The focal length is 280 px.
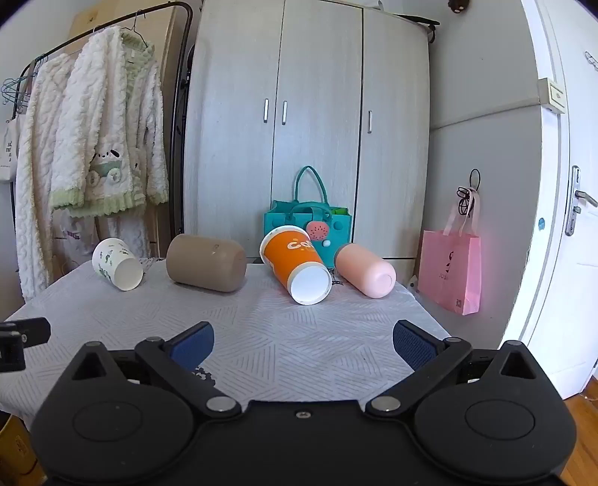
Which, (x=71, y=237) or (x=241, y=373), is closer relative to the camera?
(x=241, y=373)

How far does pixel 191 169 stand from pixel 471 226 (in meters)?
1.051

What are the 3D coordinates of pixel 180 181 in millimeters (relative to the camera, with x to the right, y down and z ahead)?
(-479, -315, 991)

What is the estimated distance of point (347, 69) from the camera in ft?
3.092

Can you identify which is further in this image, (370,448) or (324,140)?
(324,140)

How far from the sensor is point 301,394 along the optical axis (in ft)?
0.690

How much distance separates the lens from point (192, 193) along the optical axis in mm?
1001

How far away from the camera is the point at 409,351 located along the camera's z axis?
0.109 metres

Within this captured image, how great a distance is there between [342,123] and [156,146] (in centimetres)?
73.0

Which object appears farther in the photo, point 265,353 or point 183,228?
point 183,228

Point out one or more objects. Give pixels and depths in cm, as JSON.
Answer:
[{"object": "orange paper cup", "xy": [297, 269], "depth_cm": 35.5}, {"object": "tan cup", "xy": [206, 262], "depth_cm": 35.4}, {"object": "teal bag", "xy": [308, 221], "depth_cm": 90.8}, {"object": "grey wardrobe", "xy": [307, 123], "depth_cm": 99.4}, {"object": "pink cup", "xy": [364, 269], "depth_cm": 39.3}, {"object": "pink gift bag", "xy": [449, 269], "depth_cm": 89.0}]

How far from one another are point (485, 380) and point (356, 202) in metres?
1.118

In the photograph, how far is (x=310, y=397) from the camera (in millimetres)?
207

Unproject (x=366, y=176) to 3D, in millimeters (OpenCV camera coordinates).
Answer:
(268, -351, 1100)

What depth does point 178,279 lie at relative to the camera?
0.378 meters

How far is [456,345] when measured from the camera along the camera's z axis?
80 millimetres

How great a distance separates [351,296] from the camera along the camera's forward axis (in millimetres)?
405

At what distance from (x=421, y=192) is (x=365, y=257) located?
0.936 meters
